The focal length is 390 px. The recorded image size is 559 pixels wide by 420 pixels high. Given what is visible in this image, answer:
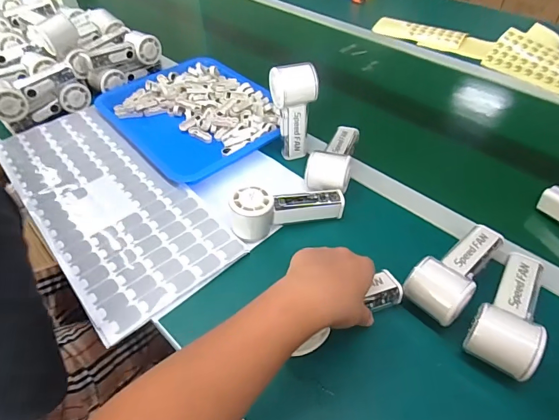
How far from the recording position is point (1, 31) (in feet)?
2.537

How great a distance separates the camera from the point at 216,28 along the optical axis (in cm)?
127.9

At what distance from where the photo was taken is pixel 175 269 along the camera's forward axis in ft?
1.606

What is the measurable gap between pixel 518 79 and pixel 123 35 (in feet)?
2.626

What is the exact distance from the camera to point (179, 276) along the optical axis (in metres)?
0.484

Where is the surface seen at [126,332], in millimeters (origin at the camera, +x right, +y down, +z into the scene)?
(-171, 138, 437)

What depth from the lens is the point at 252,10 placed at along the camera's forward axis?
1.203 metres

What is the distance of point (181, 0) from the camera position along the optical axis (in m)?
1.283

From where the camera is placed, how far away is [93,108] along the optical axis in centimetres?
72.8

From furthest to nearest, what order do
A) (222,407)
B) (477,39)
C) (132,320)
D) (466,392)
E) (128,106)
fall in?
(477,39), (128,106), (132,320), (466,392), (222,407)

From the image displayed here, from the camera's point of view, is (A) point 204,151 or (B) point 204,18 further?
(B) point 204,18

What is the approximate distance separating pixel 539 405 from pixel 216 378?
31.1 cm

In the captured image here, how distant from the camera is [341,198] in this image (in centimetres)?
53.0

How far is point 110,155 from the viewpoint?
64.0 centimetres

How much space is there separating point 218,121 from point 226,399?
49.3cm

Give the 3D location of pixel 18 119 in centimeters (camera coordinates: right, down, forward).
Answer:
(-44.3, -15.3, 66.3)

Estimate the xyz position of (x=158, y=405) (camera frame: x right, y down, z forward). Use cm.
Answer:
(-8.6, 13.9, 27.7)

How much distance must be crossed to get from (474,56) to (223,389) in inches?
33.88

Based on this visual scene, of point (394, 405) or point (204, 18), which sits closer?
point (394, 405)

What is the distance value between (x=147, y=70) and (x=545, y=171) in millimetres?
764

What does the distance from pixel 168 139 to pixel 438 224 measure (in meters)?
0.453

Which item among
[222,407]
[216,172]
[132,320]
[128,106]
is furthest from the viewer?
[128,106]
